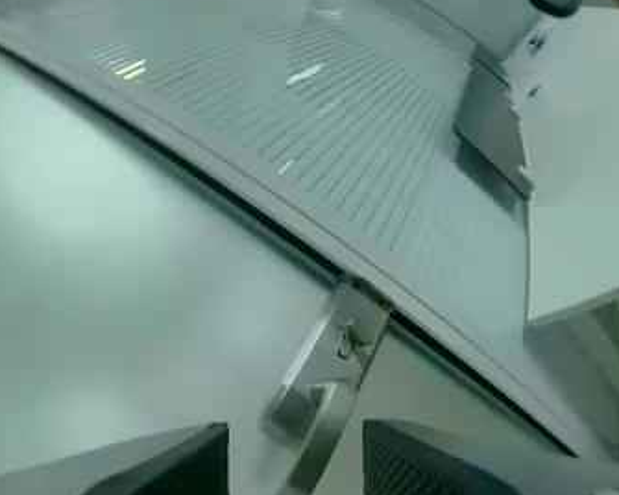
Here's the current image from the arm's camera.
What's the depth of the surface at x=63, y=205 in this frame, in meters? about 0.24 m
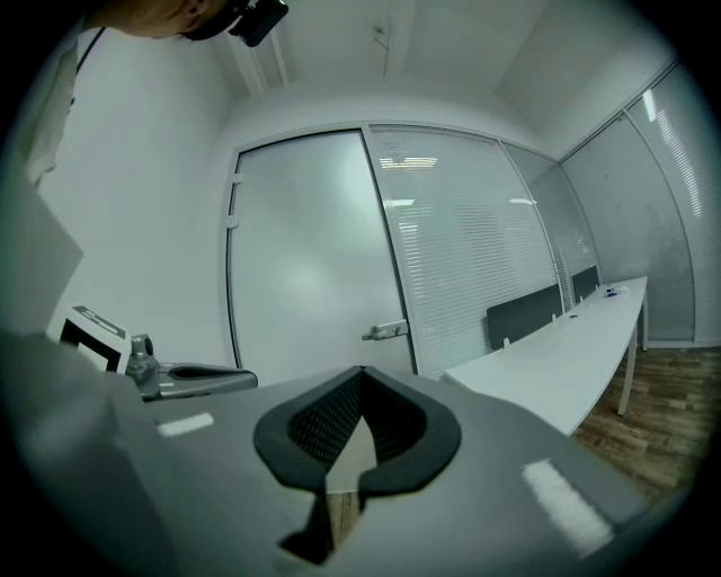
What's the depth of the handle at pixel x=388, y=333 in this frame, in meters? about 0.74 m
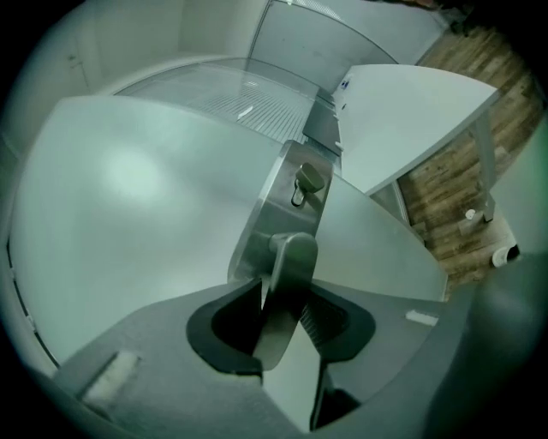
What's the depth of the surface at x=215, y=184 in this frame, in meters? about 0.33 m
